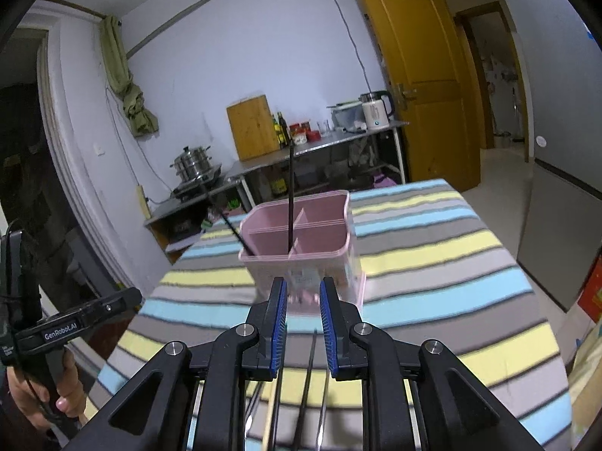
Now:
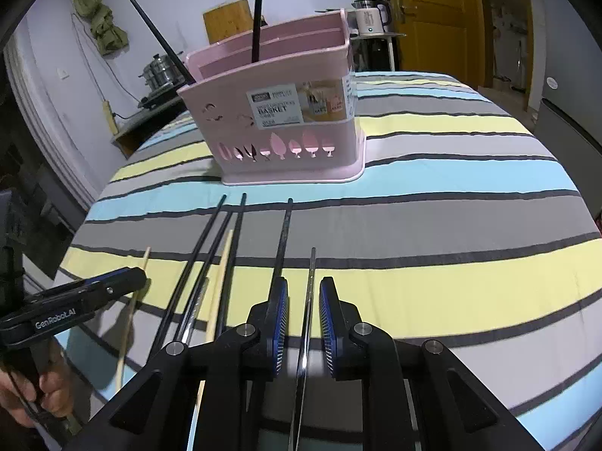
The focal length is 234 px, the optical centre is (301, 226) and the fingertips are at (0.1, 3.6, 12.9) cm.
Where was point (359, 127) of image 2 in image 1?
[361, 273]
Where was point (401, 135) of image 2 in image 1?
[390, 275]
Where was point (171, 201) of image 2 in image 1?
[229, 319]
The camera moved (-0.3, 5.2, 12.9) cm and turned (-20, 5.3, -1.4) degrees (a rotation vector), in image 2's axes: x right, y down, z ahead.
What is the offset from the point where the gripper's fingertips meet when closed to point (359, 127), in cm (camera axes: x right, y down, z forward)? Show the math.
Match in image 1: (361, 273)
Lens distortion: too large to triangulate
Depth ≈ 22.2 cm
Right of the camera ≈ 6.1 cm
Down from the camera ≈ -10.3 cm
From the fingertips = (right, down, depth) - fingertips = (6.1, -10.3, 22.2) - (0.1, 3.6, 12.9) = (6.0, -13.9, 9.3) cm
Between the fingers? no
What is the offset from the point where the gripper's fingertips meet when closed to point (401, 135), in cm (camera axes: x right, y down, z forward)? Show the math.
Match in image 1: (390, 275)
Lens distortion: too large to triangulate
Depth ≈ 21.4 cm
Right of the camera ≈ 10.5 cm
Down from the camera ≈ -9.5 cm
From the fingertips = (right, down, depth) - fingertips = (10.5, -9.5, 21.4) - (0.1, 3.6, 12.9) = (10.4, -13.1, 8.5) cm
Between the fingers? no
